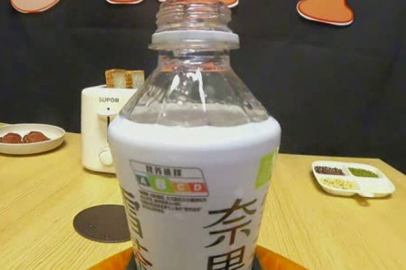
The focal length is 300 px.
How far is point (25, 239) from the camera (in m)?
0.265
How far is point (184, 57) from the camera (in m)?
0.093
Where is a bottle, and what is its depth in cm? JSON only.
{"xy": [192, 214], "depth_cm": 8.6}
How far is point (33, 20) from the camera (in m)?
0.754
